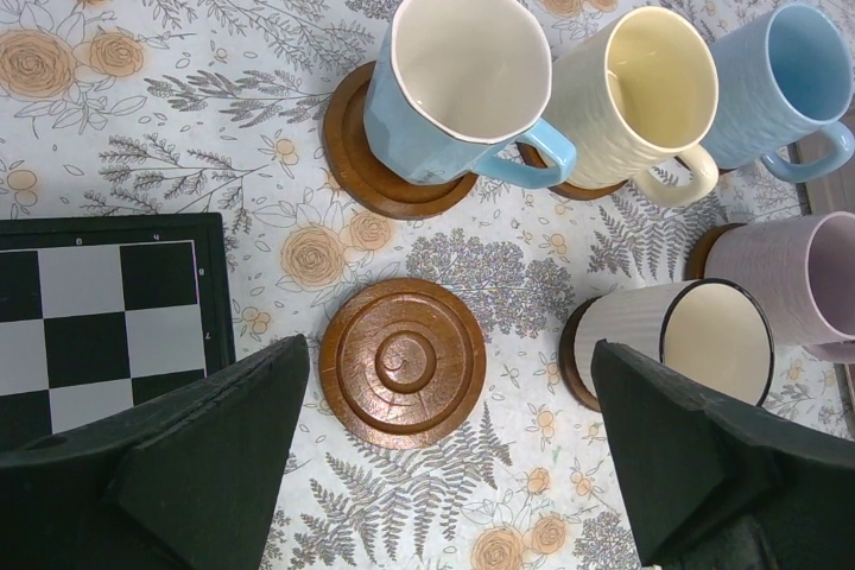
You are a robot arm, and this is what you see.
**Question:** How far forward until the jaws are level with the light blue cup at (783, 58) in centimeters? Tell me briefly.
**Answer:** Around 31.4 cm to go.

**Question:** Out of the orange-brown coaster at (401, 350) and the pink cup at (806, 261), which is closer to the end effector? Answer in a sentence.
**Answer:** Go with the orange-brown coaster.

**Question:** How should I move, left or right, to get my gripper in line with the light blue cup at (783, 58)? Tell me briefly.
**Answer:** Confirmed: right.

